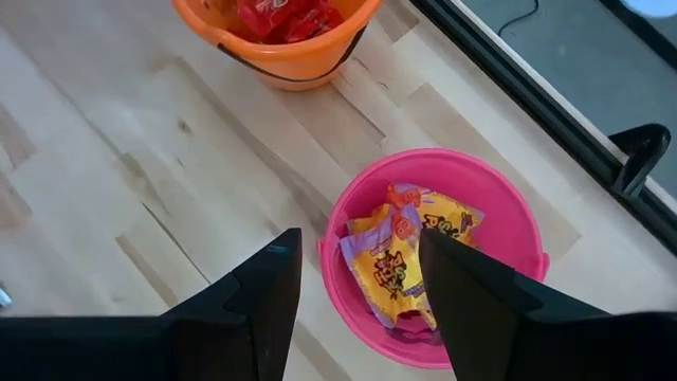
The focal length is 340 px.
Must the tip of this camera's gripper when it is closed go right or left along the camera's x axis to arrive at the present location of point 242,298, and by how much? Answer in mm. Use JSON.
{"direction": "left", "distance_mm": 28}

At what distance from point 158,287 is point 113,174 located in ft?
0.416

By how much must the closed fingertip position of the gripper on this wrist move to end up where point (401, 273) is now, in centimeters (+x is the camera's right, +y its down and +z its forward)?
(3.5, 4.2, 13.7)

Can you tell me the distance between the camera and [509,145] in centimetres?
35.7

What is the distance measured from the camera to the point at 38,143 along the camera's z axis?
14.21 inches

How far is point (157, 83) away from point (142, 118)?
41mm

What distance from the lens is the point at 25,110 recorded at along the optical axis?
1.201 ft

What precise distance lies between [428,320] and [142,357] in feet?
0.877

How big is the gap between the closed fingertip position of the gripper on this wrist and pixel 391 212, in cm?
18.2

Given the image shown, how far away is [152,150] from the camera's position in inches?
14.14

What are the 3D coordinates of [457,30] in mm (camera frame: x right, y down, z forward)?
(126, -165, 357)

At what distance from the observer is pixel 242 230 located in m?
0.347

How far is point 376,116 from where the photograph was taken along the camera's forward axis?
0.363 metres

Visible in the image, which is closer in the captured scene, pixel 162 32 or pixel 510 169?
pixel 510 169

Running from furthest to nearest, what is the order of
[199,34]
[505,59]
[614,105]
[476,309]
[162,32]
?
[614,105] → [162,32] → [505,59] → [199,34] → [476,309]

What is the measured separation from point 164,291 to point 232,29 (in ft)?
0.858

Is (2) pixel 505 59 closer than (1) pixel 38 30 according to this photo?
Yes

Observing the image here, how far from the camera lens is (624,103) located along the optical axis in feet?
4.024

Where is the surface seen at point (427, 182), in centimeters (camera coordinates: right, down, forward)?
(7.4, -0.5, 28.2)

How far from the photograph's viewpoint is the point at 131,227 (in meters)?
0.348

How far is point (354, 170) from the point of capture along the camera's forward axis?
35.5 cm

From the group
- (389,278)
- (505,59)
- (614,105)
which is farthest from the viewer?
(614,105)

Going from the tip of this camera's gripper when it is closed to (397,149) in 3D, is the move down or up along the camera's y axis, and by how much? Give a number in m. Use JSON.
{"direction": "up", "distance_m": 0.058}

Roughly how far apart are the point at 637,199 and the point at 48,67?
626 millimetres

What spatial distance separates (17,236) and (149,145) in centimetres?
16.0

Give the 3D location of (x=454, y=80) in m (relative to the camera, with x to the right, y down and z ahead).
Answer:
(0.125, -0.115, 0.367)

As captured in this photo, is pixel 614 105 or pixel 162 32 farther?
pixel 614 105
